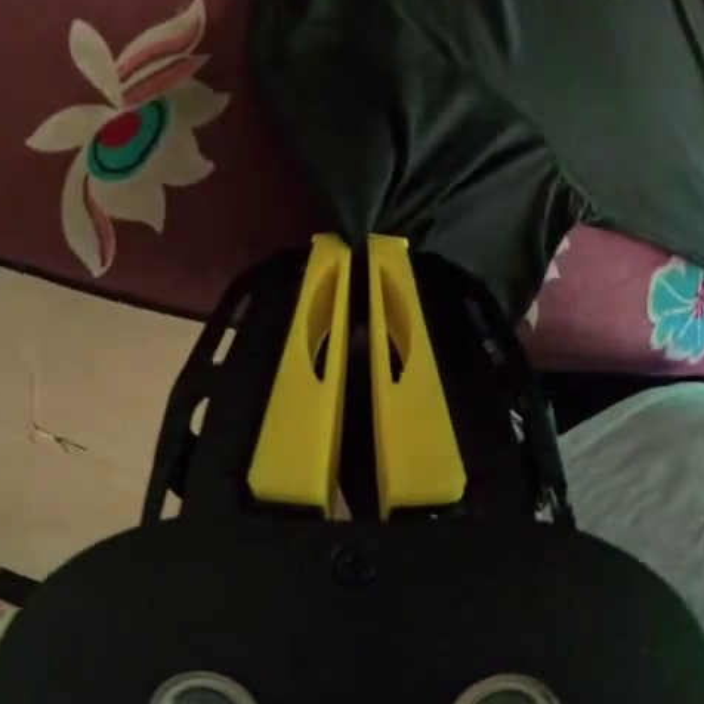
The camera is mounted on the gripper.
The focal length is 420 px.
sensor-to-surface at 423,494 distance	7 cm
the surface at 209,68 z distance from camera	16 cm
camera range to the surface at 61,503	90 cm
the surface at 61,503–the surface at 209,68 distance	114 cm
